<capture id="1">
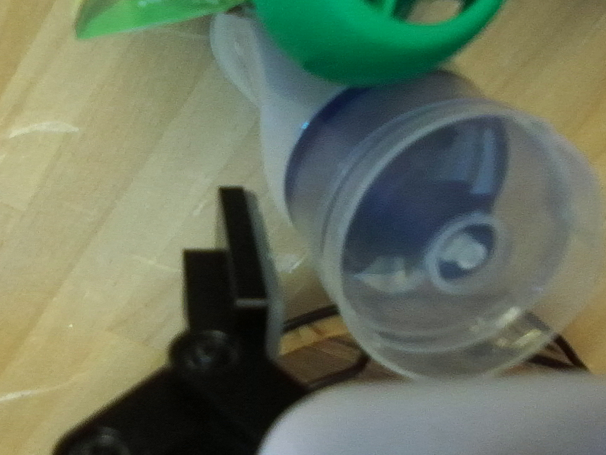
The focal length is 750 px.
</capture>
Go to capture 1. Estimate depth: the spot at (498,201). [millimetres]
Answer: Relative to the camera, the spot at (498,201) sits at a depth of 149 millimeters.
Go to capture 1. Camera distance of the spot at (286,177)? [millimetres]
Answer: The distance between the lens and the spot at (286,177) is 148 millimeters.
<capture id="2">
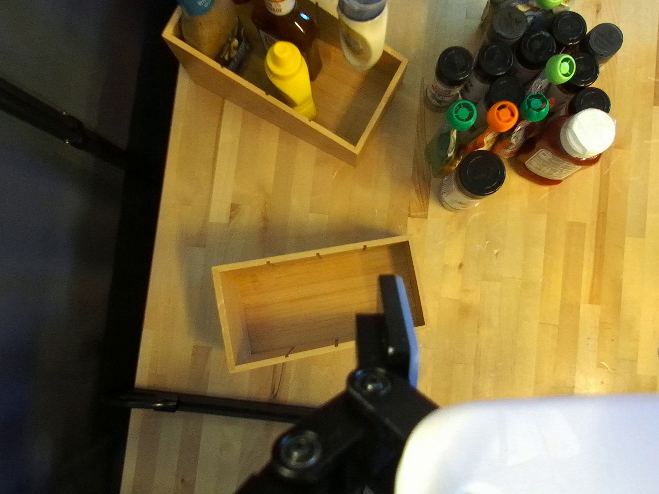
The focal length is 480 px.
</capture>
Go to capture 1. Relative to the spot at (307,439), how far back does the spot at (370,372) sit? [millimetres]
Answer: The offset in depth of the spot at (370,372) relative to the spot at (307,439) is 242 millimeters.
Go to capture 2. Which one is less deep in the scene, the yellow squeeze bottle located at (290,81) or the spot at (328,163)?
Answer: Between the yellow squeeze bottle located at (290,81) and the spot at (328,163), the one more in the foreground is the yellow squeeze bottle located at (290,81).
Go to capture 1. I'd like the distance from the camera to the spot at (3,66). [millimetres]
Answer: The camera sees the spot at (3,66) at a depth of 232 millimeters.
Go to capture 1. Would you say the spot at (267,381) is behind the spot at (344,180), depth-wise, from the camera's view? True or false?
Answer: false
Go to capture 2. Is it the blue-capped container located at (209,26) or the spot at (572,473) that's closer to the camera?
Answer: In the depth comparison of the blue-capped container located at (209,26) and the spot at (572,473), the closer one is the spot at (572,473).
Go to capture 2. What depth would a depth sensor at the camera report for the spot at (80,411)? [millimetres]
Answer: The estimated depth of the spot at (80,411) from the camera is 797 millimeters.
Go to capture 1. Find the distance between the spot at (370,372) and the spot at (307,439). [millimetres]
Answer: A straight line from the spot at (370,372) to the spot at (307,439) would be 247 millimeters long.
